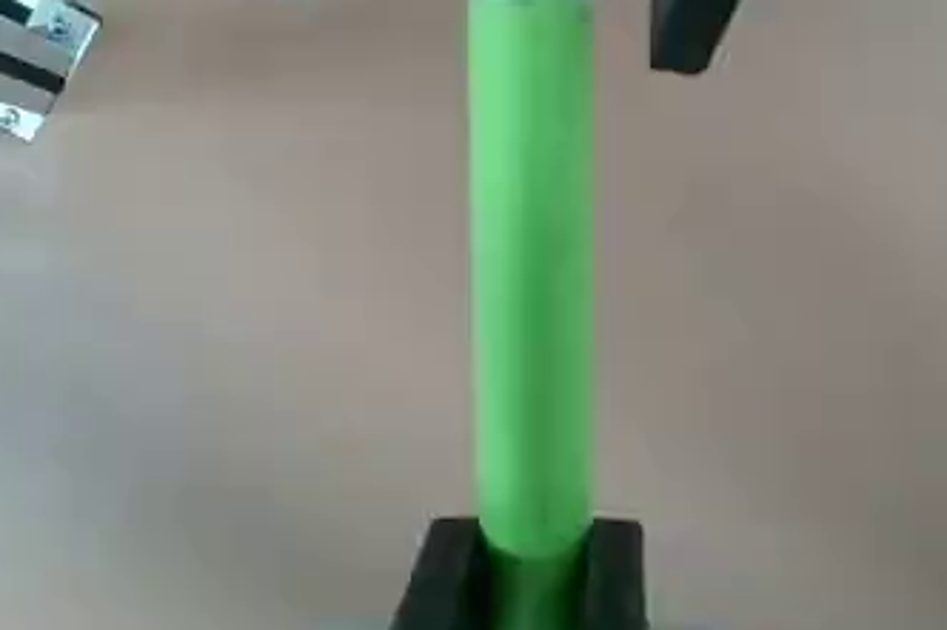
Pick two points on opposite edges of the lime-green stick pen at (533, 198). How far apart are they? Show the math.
Physical size ~ 1.4 cm
Endpoints: (473, 199), (592, 198)
Apparent size = sqrt((592 - 473)**2 + (199 - 198)**2) = 119 px
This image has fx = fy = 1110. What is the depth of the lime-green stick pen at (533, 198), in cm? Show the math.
Distance = focal length * physical size / apparent size = 1110 * 1.4 / 119 = 13.1 cm
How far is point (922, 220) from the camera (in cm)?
51.8
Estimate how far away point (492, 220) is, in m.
0.134
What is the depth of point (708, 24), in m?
0.140
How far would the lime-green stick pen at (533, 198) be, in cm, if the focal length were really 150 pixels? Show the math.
Distance = focal length * physical size / apparent size = 150 * 1.4 / 119 = 1.8 cm
